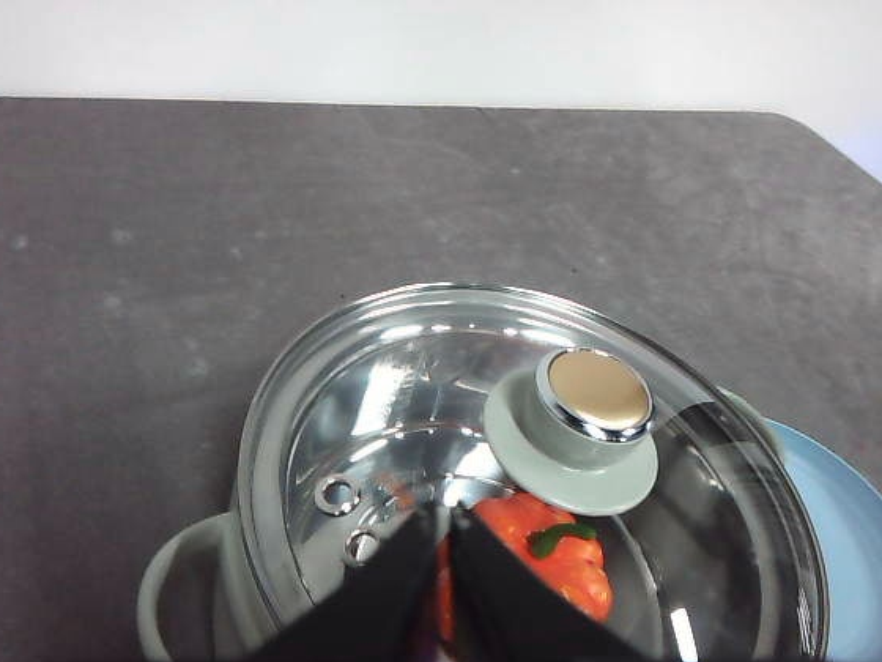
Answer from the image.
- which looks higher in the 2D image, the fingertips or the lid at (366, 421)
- The lid at (366, 421).
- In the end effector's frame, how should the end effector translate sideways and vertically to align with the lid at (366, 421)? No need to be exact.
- Left by 0.04 m; down by 0.06 m.
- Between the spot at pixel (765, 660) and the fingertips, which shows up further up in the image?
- The fingertips.
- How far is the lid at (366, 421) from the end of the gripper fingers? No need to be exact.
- 0.20 m.
